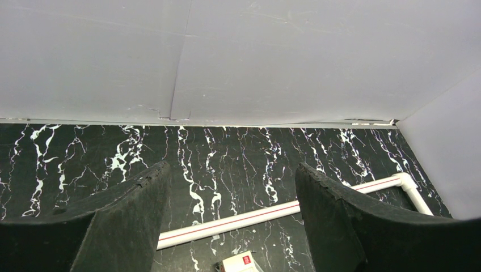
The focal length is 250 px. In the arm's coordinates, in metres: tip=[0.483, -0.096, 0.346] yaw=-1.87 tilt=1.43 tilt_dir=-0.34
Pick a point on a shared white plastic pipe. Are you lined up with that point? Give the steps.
Shared white plastic pipe: at (182, 235)
Spot straight below the gripper: (175, 245)
Error right in the image ≈ 0.009 m
Error up in the image ≈ 0.014 m
Image right, in the arm's axes = (cos(yaw), sin(yaw)) = (cos(-1.87), sin(-1.87)) = (-0.295, -0.956)
Image up, in the arm's axes = (-sin(yaw), cos(yaw)) = (0.956, -0.295)
Move = error right × image right + error up × image up = 0.009 × (-0.295, -0.956) + 0.014 × (0.956, -0.295) = (0.011, -0.013) m
Goal = tip + move = (0.483, -0.096) + (0.011, -0.013) = (0.494, -0.109) m
Length of the move = √(0.011² + (-0.013)²) = 0.017 m
Lined up (within 0.02 m)? 0.017 < 0.02, so yes
